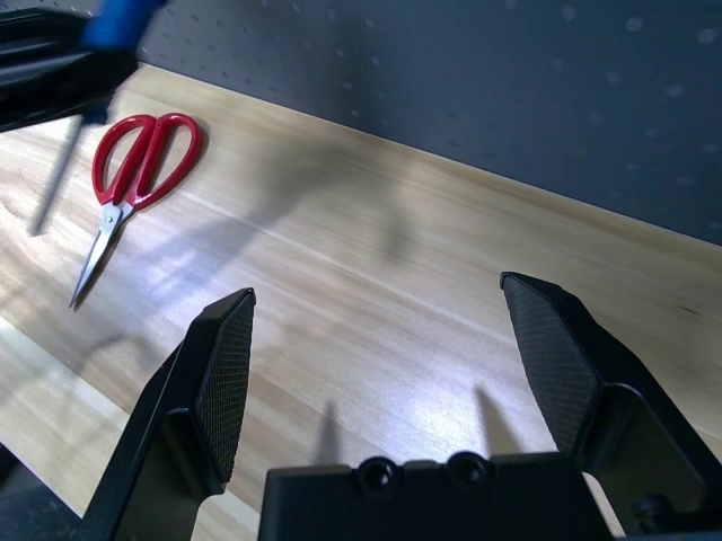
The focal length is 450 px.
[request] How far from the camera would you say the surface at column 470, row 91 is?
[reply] 0.248 metres
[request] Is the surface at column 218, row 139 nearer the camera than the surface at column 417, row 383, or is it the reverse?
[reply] the surface at column 417, row 383
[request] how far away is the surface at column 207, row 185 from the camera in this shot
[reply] 0.326 metres
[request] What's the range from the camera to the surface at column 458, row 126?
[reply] 0.275 metres
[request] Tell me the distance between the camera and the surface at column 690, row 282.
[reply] 0.246 metres
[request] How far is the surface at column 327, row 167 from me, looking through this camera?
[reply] 0.318 metres
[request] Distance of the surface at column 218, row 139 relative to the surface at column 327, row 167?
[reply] 0.096 metres
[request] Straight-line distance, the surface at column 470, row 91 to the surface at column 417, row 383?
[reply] 0.165 metres
